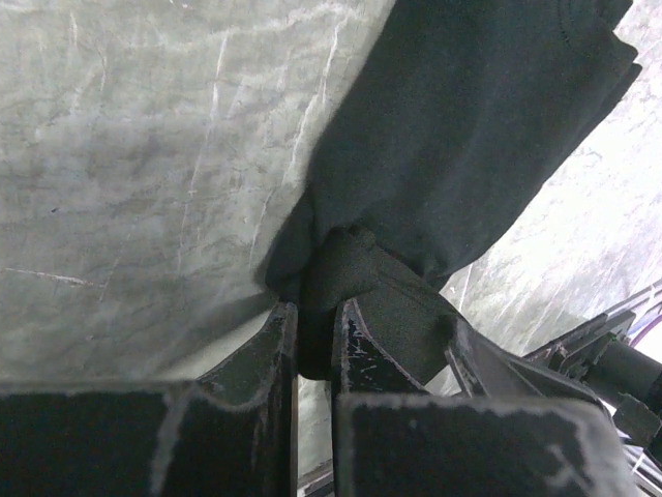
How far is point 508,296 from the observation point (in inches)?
11.04

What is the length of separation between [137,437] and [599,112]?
0.918 ft

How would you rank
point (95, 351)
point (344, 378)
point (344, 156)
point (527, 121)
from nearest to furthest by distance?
point (344, 378) < point (95, 351) < point (344, 156) < point (527, 121)

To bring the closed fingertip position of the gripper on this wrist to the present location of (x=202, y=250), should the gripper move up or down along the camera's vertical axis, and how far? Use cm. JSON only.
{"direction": "up", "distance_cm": 1.8}

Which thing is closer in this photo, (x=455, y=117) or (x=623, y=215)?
(x=455, y=117)

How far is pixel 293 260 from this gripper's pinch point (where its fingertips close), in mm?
17

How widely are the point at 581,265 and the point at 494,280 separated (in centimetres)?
13.5

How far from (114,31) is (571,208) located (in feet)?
0.91

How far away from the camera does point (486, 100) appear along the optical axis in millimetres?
176

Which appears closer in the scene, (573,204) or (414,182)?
(414,182)

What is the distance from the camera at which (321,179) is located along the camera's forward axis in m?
0.14

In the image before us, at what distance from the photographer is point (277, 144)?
13.0 centimetres

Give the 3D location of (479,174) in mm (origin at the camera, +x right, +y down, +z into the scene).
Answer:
(65, -32, 195)

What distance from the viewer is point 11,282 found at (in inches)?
4.02

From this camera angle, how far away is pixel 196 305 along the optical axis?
0.14m

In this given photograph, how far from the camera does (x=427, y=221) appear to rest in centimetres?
17.9

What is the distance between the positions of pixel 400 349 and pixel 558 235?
0.18 meters

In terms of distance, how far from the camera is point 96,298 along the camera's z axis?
116 mm

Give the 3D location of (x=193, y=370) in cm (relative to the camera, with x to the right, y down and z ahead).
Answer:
(-4.5, 4.0, 14.6)

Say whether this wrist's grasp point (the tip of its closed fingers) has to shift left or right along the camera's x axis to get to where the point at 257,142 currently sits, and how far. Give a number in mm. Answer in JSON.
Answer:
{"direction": "left", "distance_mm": 18}

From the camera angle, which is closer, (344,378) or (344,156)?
(344,378)

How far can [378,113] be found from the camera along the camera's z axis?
0.15 m

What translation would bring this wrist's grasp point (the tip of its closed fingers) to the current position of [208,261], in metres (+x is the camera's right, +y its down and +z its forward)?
(-0.033, -0.015, -0.017)

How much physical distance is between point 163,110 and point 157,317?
58 mm

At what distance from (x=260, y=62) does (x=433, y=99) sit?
0.07 meters

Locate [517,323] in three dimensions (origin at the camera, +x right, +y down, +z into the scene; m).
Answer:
(0.132, 0.053, 0.311)

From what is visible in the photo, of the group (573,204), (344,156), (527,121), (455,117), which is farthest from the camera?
(573,204)
